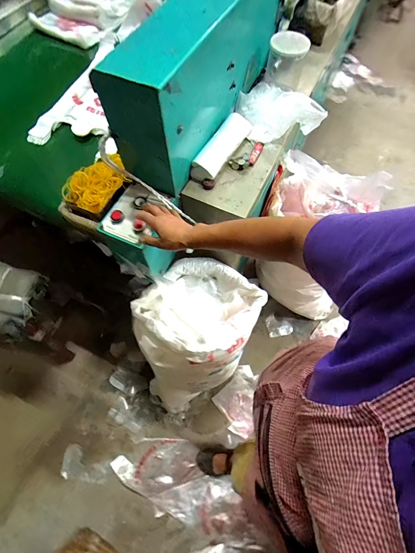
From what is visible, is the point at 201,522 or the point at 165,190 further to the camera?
the point at 201,522

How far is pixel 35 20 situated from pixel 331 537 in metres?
1.617

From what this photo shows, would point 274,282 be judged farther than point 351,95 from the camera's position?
No

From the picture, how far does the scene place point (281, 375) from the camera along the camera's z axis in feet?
1.692

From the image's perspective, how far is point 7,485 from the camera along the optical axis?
102.7 cm

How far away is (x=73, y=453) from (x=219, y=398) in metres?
0.605

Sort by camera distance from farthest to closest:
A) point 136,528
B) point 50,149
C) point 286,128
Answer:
point 136,528 → point 50,149 → point 286,128

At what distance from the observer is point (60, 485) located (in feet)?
3.300

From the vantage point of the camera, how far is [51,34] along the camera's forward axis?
1.031 m

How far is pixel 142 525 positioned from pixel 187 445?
288mm

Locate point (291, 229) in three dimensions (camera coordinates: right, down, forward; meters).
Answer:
(0.121, -0.068, 0.387)

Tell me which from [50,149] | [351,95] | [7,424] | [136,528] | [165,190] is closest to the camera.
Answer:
[165,190]

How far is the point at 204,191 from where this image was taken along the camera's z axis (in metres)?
0.637

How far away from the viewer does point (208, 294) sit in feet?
2.696

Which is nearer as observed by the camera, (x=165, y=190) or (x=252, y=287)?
(x=165, y=190)

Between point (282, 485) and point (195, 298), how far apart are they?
1.664ft

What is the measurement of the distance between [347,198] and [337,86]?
189.6cm

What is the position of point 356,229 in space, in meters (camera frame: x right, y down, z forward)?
(0.152, -0.048, 0.277)

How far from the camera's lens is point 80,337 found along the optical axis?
3.814 feet

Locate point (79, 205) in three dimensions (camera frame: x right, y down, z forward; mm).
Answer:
(-308, -170, 650)

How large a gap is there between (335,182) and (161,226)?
556mm

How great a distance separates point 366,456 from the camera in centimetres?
20.8

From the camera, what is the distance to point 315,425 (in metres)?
0.257
